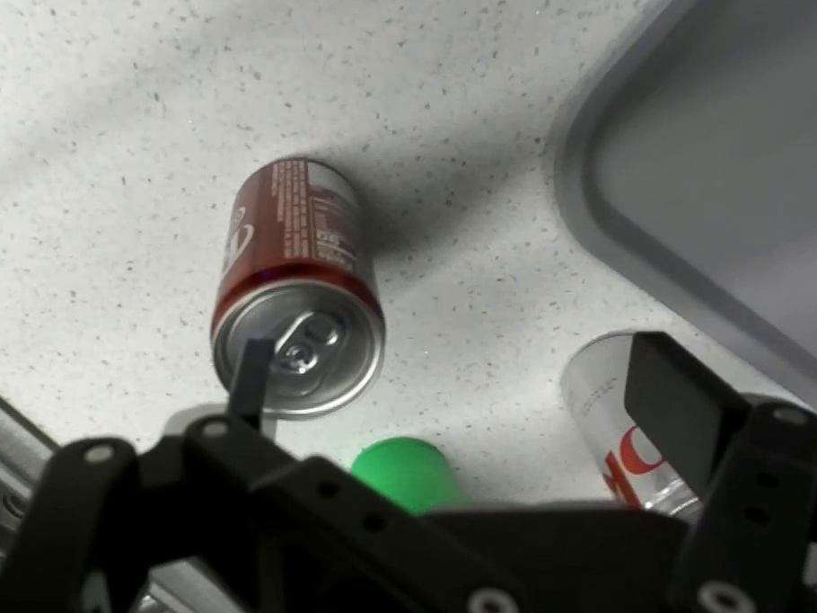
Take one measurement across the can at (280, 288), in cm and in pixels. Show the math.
Actual span ≈ 4.9 cm
Edge pixels: (219, 288), (374, 288)
Apparent span = 374 - 219 = 155 px
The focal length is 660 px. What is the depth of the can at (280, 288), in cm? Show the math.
Distance from the camera = focal length × actual span / apparent span = 660 × 4.9 / 155 = 20.9 cm
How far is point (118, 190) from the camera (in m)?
0.284
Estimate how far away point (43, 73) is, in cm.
25.7
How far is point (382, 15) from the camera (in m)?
0.252
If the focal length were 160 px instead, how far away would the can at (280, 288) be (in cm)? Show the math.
Distance from the camera = focal length × actual span / apparent span = 160 × 4.9 / 155 = 5.1 cm
